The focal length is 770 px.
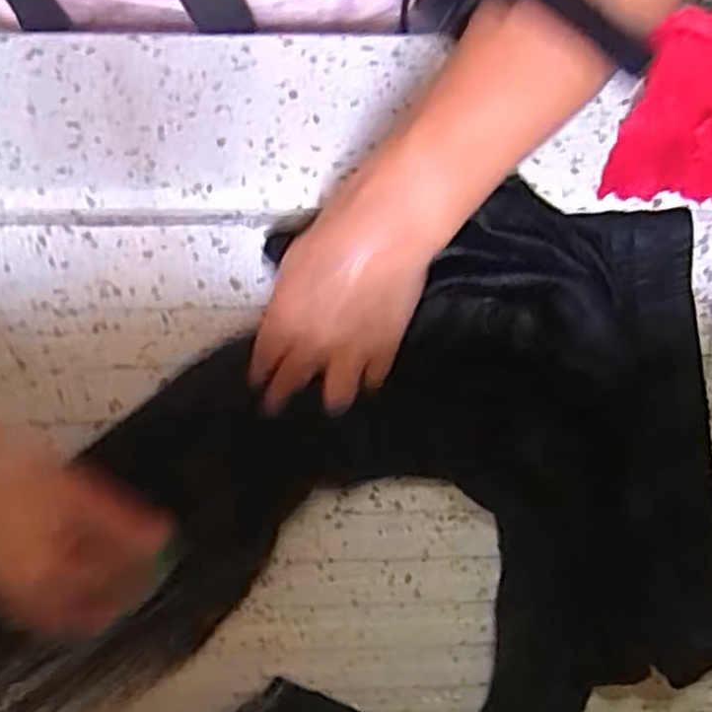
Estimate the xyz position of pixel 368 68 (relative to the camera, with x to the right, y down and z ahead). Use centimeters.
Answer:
(0.9, -16.6, 46.5)

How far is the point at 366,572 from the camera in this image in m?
0.519

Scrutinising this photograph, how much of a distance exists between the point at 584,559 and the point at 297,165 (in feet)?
0.992

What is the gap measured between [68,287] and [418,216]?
0.736 ft

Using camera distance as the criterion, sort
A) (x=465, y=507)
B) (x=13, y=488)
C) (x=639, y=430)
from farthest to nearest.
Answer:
(x=465, y=507) > (x=639, y=430) > (x=13, y=488)

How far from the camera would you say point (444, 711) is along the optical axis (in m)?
0.538

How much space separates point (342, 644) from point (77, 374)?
0.828ft

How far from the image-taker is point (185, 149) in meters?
0.458

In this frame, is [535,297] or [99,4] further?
[99,4]

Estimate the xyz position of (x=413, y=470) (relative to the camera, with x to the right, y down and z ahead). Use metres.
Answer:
(0.038, 0.075, 0.493)

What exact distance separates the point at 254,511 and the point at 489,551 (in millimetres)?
159

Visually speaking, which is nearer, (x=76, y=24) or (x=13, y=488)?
(x=13, y=488)

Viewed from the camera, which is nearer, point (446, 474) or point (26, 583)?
point (26, 583)

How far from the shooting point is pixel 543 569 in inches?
19.60

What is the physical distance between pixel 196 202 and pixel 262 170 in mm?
41

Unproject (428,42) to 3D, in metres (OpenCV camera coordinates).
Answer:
(0.044, -0.182, 0.464)

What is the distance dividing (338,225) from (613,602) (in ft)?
0.995

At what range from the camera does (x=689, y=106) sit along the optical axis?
0.434 metres

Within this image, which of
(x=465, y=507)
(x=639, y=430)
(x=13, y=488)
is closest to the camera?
(x=13, y=488)

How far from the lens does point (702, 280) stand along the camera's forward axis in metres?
0.455

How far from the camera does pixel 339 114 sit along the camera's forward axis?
0.458 metres

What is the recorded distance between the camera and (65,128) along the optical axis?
1.529 feet

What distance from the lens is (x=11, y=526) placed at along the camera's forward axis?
15.86 inches
